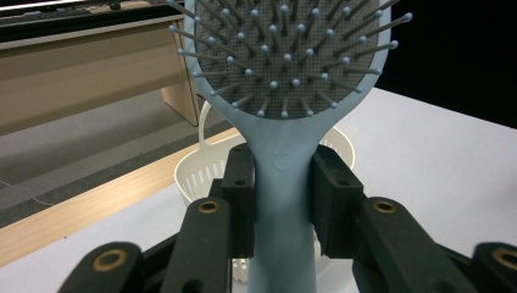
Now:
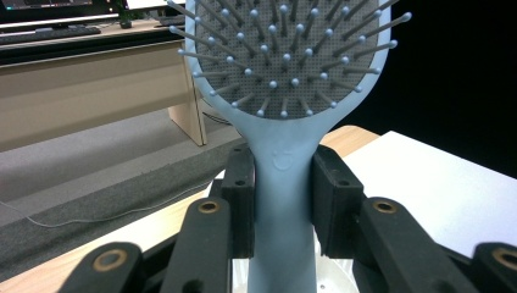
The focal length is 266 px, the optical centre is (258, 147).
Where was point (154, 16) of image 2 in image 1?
out of view
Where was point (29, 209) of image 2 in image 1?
[34, 190]
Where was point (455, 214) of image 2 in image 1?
[418, 144]
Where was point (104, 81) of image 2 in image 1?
[97, 62]
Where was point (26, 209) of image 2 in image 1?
[30, 191]
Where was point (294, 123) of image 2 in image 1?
moved
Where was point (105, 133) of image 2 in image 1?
[100, 118]
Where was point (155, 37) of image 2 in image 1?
[146, 13]
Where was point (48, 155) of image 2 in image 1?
[45, 141]
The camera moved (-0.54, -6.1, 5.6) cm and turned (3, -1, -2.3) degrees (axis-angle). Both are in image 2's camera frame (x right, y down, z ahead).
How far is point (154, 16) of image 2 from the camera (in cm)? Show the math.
Match in image 1: out of view, so can't triangulate
Estimated depth ≈ 176.0 cm
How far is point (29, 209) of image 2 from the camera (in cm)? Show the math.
Match in image 1: (34, 190)
Lens distortion: small
Without the rotation = (34, 190) rotated by (-3, 1, 2.3) degrees = (38, 195)
Disparity in y = 195 - 209 = -14 px
Pixels from centre = 195 - 147 = 48 px
Depth = (focal length * move down - pixels from centre * move ahead) / disparity = (266 * (-6.1) - 48 * 5.6) / (-14) = (-1622.6 - 268.8) / (-14) = -1891.4 / (-14) = 135.1 cm
